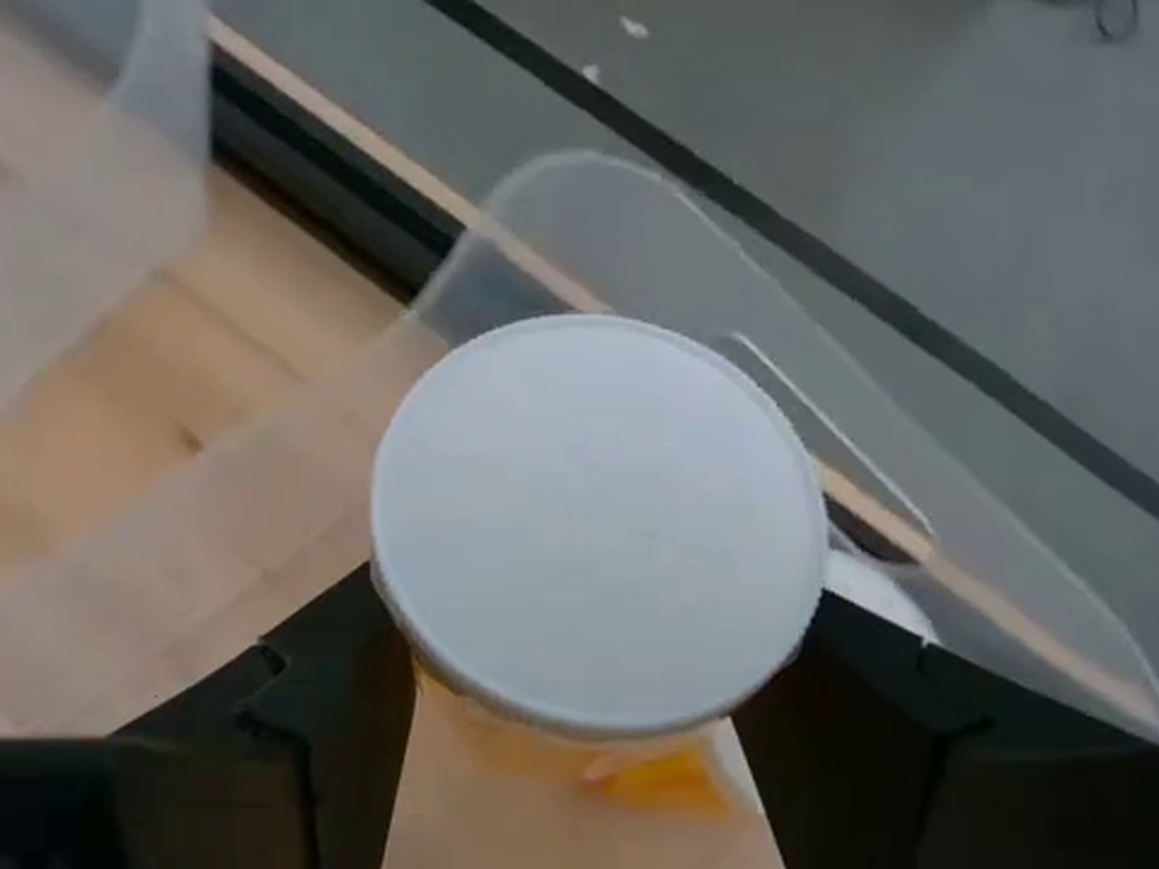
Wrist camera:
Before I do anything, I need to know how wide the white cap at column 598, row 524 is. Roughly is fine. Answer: 0.04 meters
